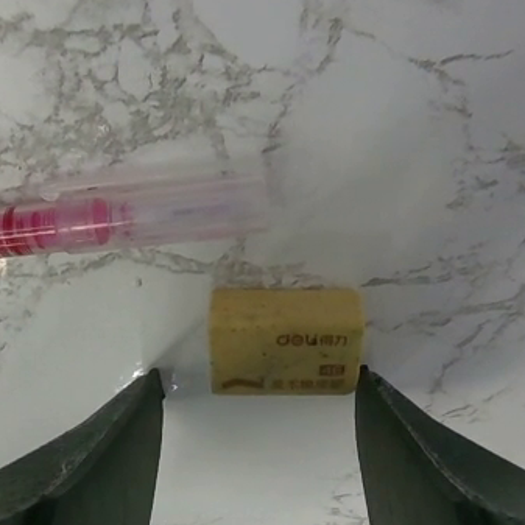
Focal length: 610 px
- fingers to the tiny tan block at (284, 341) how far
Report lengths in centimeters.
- About 2.4 cm.
